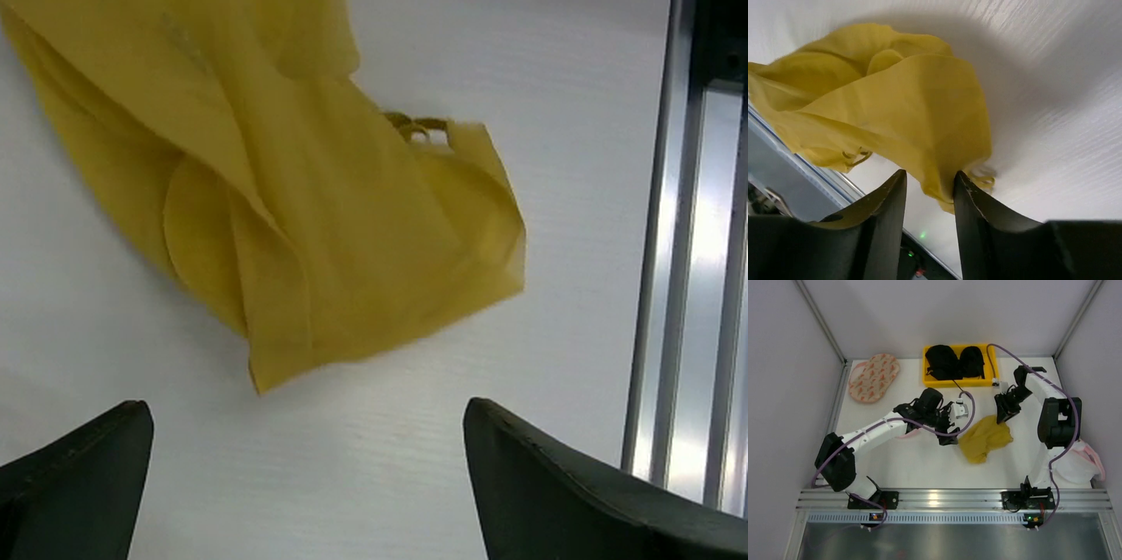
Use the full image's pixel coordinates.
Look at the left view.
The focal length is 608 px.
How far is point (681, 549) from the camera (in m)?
0.062
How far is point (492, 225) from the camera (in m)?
0.250
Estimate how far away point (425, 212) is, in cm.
24.7
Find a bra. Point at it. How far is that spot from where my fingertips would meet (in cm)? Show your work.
Where the fingertips would meet: at (304, 417), depth ≈ 14.9 cm
Bra: at (311, 199), depth ≈ 23.8 cm
Forward = object depth − fingertip depth = 23.8 − 14.9 = 8.9 cm
Right of the fingertips ≈ 0.3 cm
Down from the fingertips ≈ -7.4 cm
Distance = √(forward² + right² + down²) = √(8.9² + 0.3² + (-7.4)²) = 11.6 cm
